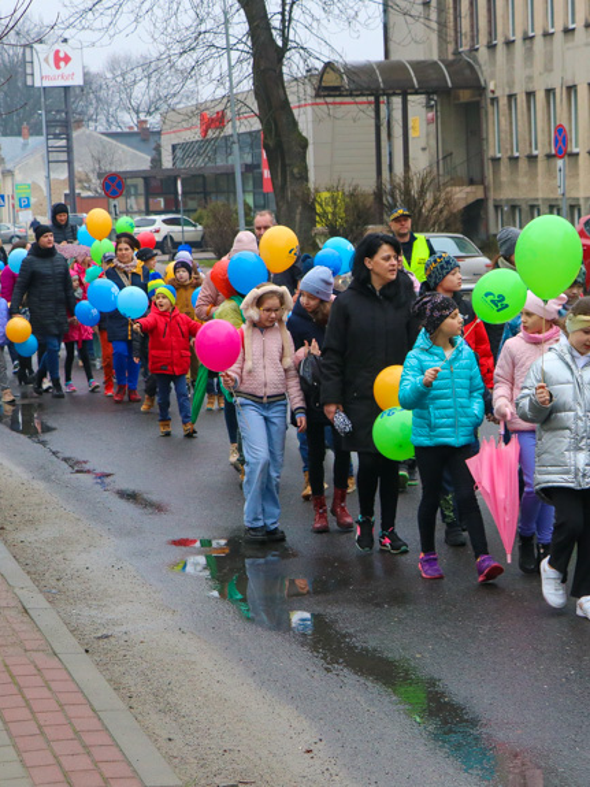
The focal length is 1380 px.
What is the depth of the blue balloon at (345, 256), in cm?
1253.9
